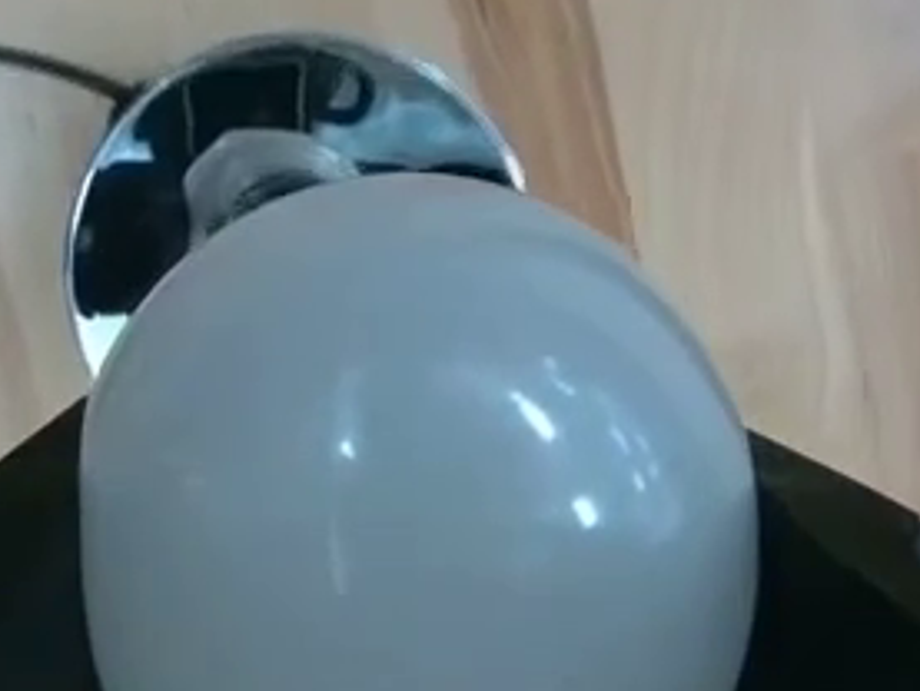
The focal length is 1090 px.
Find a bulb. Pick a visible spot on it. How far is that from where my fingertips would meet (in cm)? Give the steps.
Where the fingertips would meet: at (412, 442), depth ≈ 10.9 cm
Bulb: at (420, 476), depth ≈ 7.6 cm
Ahead = object depth − fingertip depth = 7.6 − 10.9 = -3.3 cm
Right of the fingertips ≈ -0.3 cm
Down from the fingertips ≈ -0.3 cm
Distance = √(ahead² + right² + down²) = √((-3.3)² + (-0.3)² + (-0.3)²) = 3.3 cm
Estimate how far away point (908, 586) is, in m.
0.067
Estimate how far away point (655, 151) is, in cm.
24.1
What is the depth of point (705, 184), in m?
0.243
